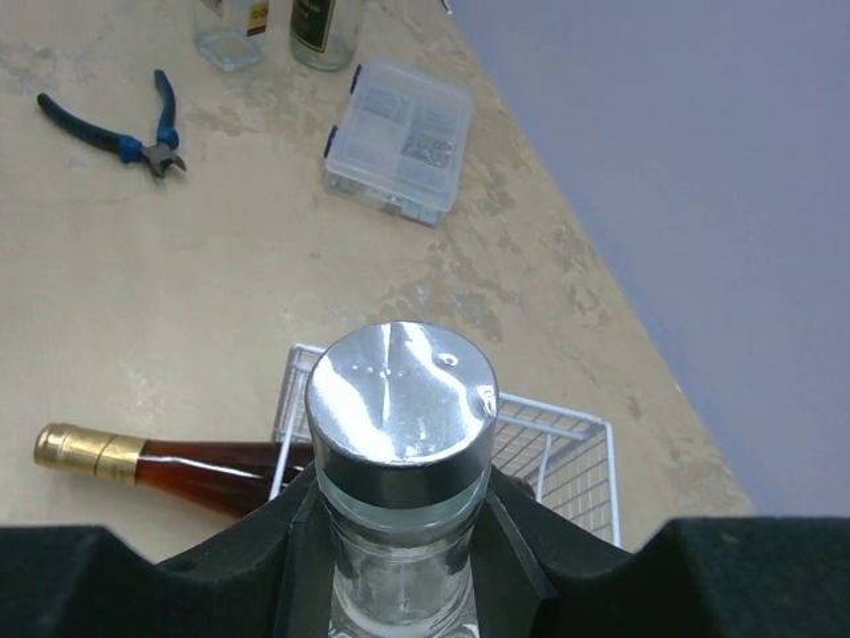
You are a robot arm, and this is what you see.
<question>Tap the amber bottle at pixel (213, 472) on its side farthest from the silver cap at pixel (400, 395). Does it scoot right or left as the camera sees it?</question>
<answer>Right</answer>
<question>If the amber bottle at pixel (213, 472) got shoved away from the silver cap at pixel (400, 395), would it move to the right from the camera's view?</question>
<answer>No</answer>
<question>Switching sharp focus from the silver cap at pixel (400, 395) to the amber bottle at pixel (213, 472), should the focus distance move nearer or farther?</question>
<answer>Farther</answer>
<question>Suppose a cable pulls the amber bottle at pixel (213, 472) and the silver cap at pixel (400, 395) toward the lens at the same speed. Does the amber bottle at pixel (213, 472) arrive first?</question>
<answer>No</answer>
